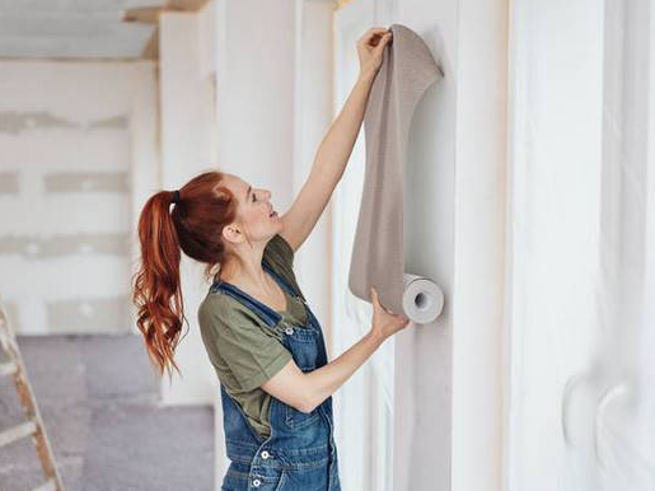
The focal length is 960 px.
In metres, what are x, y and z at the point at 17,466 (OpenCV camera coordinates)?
(-1.62, 1.15, 5.04)

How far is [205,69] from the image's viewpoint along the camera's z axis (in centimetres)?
646

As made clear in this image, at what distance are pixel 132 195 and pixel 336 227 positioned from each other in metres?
6.26

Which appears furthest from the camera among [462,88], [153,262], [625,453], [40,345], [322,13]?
[40,345]

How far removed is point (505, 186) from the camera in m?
1.70

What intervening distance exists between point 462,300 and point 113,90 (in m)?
7.85

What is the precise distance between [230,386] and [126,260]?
24.5ft

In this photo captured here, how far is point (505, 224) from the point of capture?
1696mm

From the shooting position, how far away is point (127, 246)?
9.25 meters

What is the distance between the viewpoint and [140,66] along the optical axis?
29.7 ft

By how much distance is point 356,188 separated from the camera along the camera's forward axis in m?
2.83

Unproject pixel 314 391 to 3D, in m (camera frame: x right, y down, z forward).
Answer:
(-0.02, 0.28, 1.86)

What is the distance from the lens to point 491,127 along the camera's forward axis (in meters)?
1.67

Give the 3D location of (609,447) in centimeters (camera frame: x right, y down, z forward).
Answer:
(40, 29, 138)

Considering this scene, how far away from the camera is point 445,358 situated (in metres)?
1.74

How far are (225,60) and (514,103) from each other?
197 cm

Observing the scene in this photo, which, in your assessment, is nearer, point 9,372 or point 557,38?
point 557,38

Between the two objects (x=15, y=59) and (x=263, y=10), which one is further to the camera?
(x=15, y=59)

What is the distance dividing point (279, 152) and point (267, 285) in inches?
55.8

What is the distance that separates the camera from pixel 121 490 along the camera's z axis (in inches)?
183

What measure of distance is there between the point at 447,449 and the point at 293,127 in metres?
1.96

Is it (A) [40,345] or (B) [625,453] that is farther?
(A) [40,345]

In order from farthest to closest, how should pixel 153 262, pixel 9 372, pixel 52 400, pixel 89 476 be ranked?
pixel 52 400, pixel 89 476, pixel 9 372, pixel 153 262
